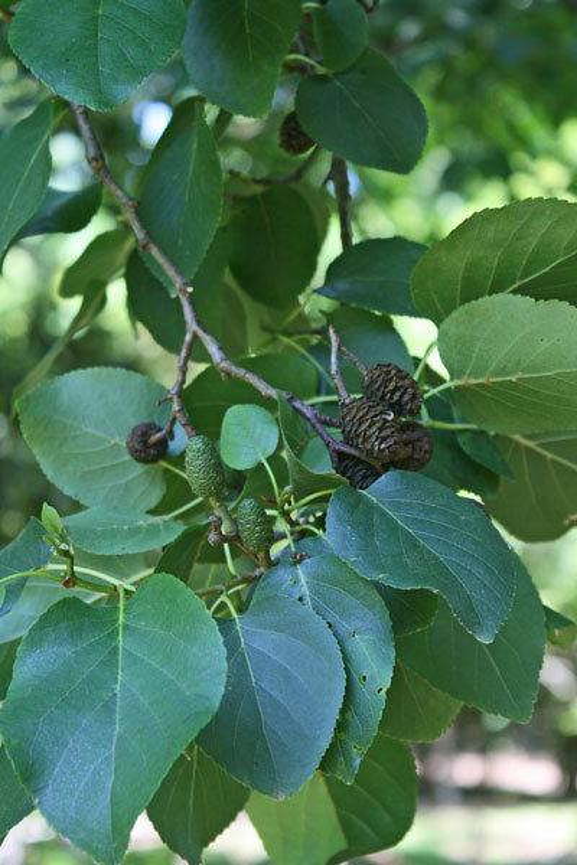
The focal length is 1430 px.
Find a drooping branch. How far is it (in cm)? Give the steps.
Location: (188, 307)
Endpoints: (69, 105), (335, 466)
Size in the image = sqrt((335 - 69)^2 + (466 - 105)^2) = 448 px
True size: about 13.9 cm
Distance = focal length * true size / size in the image = 1430 * 13.9 / 448 = 44.4 cm
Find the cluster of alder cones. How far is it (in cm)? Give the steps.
Location: (384, 427)
Endpoints: (370, 485), (394, 365)
Size in the image = sqrt((394 - 370)^2 + (485 - 365)^2) = 122 px
True size: about 3.3 cm
Distance = focal length * true size / size in the image = 1430 * 3.3 / 122 = 38.7 cm
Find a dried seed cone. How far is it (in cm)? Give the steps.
Location: (372, 430)
Endpoints: (341, 404), (404, 459)
Size in the image = sqrt((404 - 341)^2 + (459 - 404)^2) = 84 px
True size: about 2.2 cm
Distance = focal length * true size / size in the image = 1430 * 2.2 / 84 = 37.5 cm
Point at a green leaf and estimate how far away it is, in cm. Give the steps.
Location: (354, 643)
Endpoints: (322, 557), (351, 782)
Size in the image = sqrt((351 - 322)^2 + (782 - 557)^2) = 227 px
True size: about 5.6 cm
Distance = focal length * true size / size in the image = 1430 * 5.6 / 227 = 35.3 cm
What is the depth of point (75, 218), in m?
0.491
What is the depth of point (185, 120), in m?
0.473
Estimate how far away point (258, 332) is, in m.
0.539
